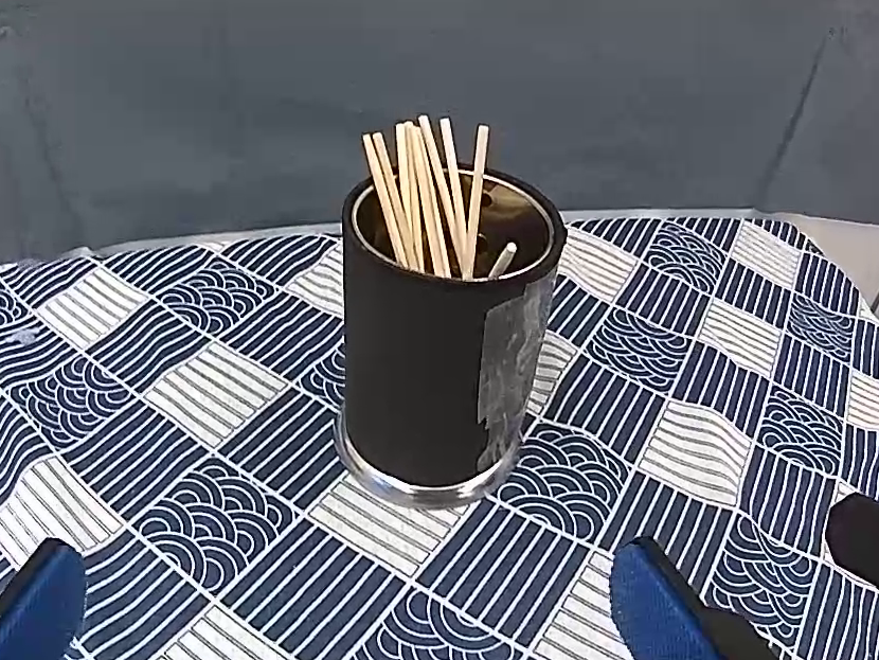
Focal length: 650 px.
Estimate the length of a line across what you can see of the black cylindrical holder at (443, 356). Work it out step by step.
Real size ≈ 9.8 cm
Edge pixels: (345, 337), (541, 341)
Size in the image = √((541 − 345)² + (341 − 337)²) = 196 px
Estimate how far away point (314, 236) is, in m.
0.564
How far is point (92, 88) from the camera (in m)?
0.448
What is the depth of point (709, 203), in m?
0.580
